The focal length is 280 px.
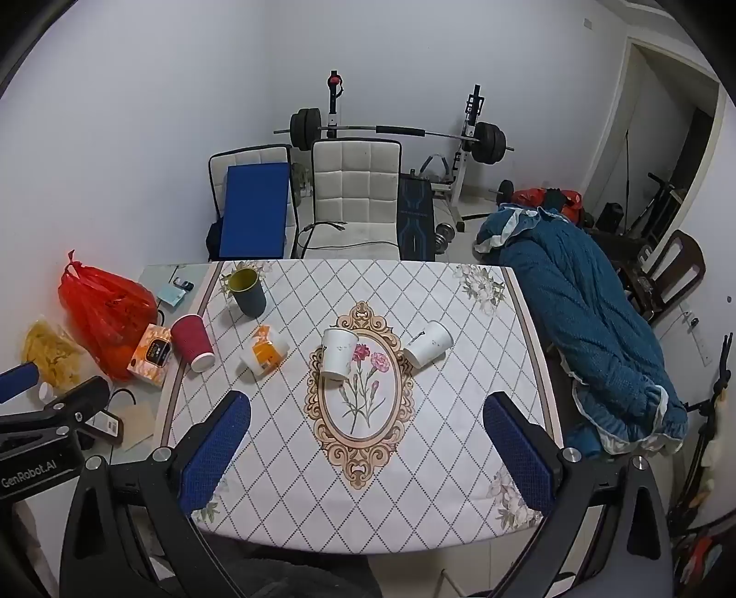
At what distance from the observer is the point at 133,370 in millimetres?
476

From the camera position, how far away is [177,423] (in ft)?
1.54

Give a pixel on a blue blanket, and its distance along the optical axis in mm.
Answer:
[594,331], 996 mm

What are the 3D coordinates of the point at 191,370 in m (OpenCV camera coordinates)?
(-0.394, 0.131, 0.545)

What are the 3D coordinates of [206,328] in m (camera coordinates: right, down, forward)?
(-0.387, 0.039, 0.612)

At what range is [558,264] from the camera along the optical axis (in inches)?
52.99

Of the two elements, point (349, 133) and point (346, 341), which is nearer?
point (346, 341)

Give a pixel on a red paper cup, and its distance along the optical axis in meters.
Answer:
[193, 343], 0.516 meters

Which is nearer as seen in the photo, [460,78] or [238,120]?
[238,120]

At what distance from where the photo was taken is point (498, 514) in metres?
0.39

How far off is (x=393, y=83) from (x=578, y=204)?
6.054ft

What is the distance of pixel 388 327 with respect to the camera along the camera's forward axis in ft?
2.08

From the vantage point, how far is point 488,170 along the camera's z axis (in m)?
2.14

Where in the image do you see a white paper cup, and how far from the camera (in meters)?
(429, 343), 0.545 meters

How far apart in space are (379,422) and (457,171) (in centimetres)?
207.9

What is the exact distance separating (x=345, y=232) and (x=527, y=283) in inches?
39.52

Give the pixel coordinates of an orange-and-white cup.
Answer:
(265, 354)

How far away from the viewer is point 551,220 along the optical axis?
4.793 ft

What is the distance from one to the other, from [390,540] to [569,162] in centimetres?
304.2

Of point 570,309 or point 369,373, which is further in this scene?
point 570,309

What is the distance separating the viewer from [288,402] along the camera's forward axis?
0.52m
